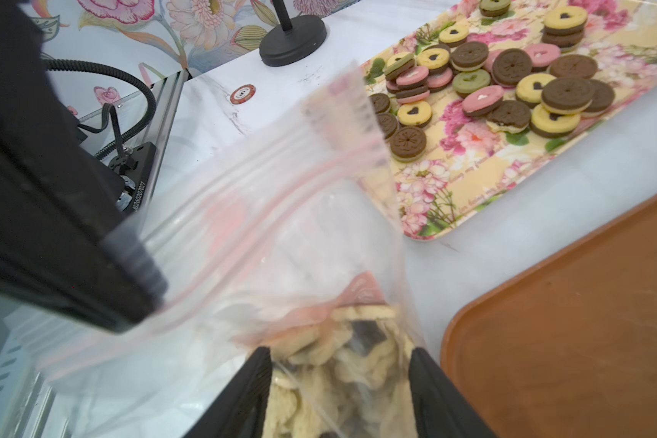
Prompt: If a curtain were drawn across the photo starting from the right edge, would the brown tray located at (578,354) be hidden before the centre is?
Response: Yes.

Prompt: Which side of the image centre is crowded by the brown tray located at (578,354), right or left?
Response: Right.

